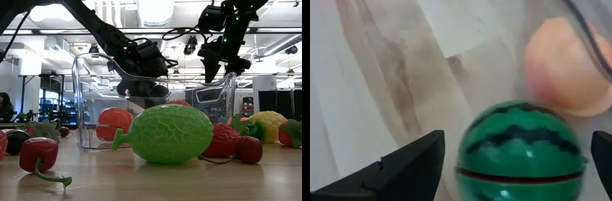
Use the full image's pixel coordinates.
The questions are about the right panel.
The peach-coloured fruit at (571, 65): how long? In m, please. No need to be exact.
Answer:
0.06 m
The peach-coloured fruit at (571, 65) width? In m, please. No need to be exact.
Answer:
0.04 m
Depth comparison between the peach-coloured fruit at (571, 65) and the striped dark-green melon at (517, 164): which is farther?
Answer:
The peach-coloured fruit
